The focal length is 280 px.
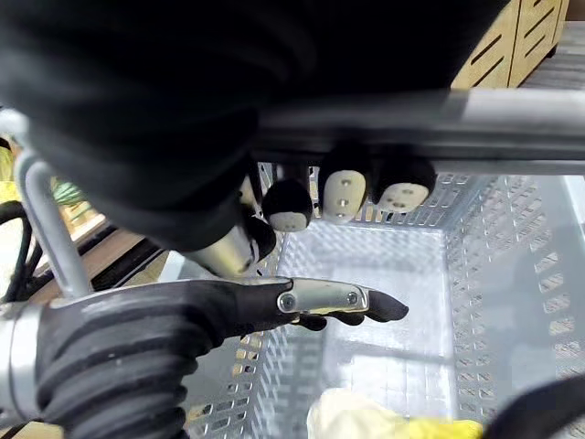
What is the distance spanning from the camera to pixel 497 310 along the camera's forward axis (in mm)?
260

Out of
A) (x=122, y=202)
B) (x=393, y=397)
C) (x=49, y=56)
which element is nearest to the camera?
(x=49, y=56)

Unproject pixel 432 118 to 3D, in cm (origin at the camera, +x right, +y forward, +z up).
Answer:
(3.8, 7.1, 2.9)

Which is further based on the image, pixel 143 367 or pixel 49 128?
pixel 143 367

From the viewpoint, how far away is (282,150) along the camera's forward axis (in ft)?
0.282

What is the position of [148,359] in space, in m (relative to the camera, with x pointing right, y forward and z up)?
(-0.058, 0.117, -0.055)

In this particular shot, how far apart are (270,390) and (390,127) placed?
34.8 cm

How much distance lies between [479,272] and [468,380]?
0.113 m

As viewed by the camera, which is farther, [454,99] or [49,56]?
[454,99]

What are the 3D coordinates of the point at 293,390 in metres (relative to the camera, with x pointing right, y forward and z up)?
(0.010, 0.335, -0.194)

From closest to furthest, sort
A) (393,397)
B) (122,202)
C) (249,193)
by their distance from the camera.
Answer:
(122,202)
(249,193)
(393,397)

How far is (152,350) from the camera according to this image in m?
0.119

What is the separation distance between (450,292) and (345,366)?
0.530 ft

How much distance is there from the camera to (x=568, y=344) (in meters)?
0.182

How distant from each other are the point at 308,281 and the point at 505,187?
23.2cm

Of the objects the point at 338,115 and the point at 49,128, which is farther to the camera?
the point at 338,115

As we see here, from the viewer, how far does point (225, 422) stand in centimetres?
26.7

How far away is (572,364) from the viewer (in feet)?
0.577

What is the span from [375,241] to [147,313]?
0.347 metres

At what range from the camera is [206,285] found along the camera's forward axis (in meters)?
0.140

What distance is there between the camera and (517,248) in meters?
0.244

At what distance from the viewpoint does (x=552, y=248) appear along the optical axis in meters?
0.207

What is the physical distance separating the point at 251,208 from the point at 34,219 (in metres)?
0.098
